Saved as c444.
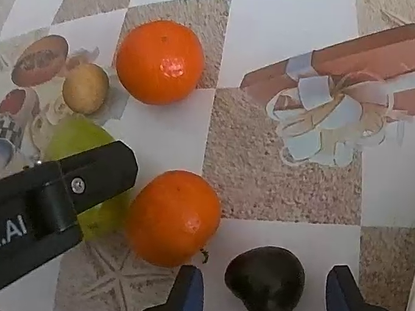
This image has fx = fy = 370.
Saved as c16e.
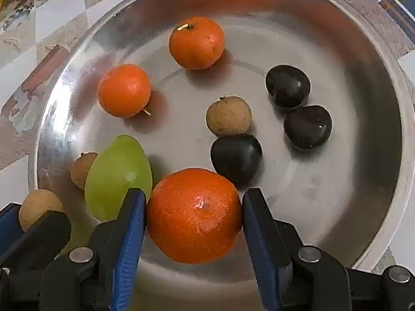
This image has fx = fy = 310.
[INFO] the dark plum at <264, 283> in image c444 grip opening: 2.4 cm
